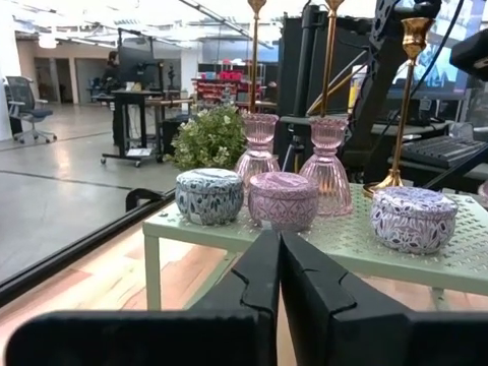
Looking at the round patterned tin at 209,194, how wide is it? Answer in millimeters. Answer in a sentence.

The real width of the round patterned tin at 209,194 is roughly 66 millimeters.

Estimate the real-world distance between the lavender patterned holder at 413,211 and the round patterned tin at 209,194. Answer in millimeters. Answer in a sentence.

The distance from the lavender patterned holder at 413,211 to the round patterned tin at 209,194 is 177 millimeters.

